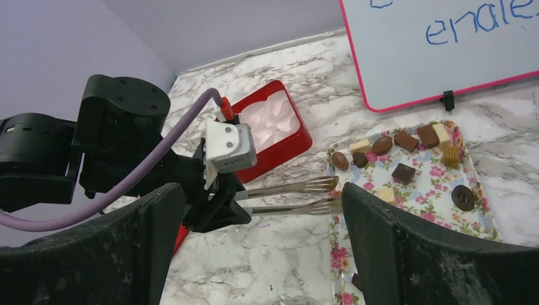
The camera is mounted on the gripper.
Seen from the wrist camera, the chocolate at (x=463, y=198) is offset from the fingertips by 26.6 centimeters right.
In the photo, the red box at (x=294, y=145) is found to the right of the gripper.
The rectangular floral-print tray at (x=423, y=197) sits 34.9 centimeters from the gripper's fingertips.
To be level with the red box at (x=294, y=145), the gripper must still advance 27.9 centimeters.
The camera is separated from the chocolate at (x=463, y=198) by 37.0 centimeters.
